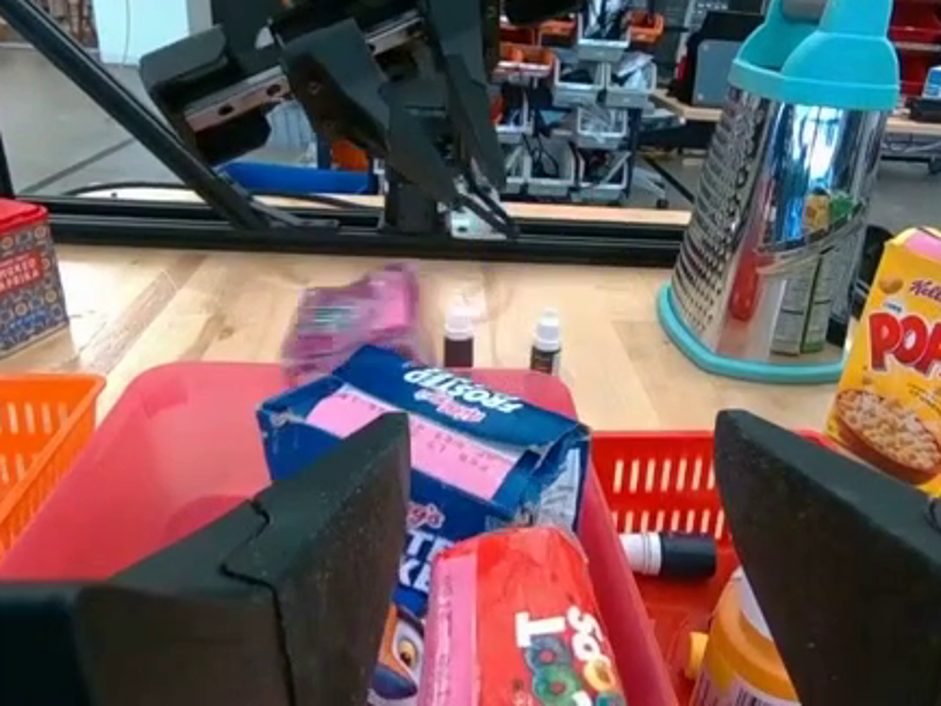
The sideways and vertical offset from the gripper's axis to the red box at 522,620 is 1cm to the left and 3cm down.
